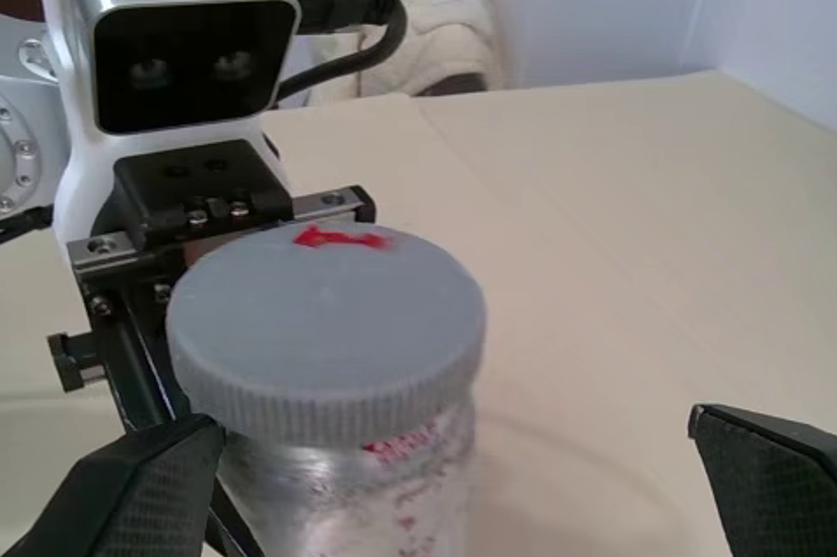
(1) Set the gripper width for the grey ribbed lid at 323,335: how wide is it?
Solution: 4.9 centimetres.
